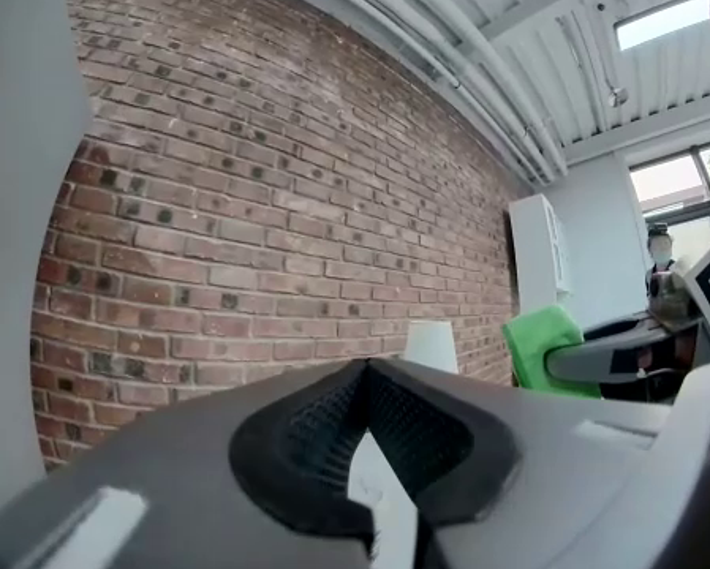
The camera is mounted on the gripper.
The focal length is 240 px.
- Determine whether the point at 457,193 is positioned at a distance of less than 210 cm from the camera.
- yes
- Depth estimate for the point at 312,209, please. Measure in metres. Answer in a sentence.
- In camera coordinates, the point at 312,209 has a depth of 0.692 m.
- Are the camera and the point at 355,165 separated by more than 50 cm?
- yes
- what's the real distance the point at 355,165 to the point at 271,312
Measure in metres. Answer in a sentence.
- The straight-line distance between the point at 355,165 and the point at 271,312 is 0.582 m.
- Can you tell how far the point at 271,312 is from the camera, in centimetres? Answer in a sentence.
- Along the camera's viewing axis, the point at 271,312 is 61.3 cm out.
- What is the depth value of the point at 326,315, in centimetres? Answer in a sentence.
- The range from the camera to the point at 326,315 is 70.6 cm.
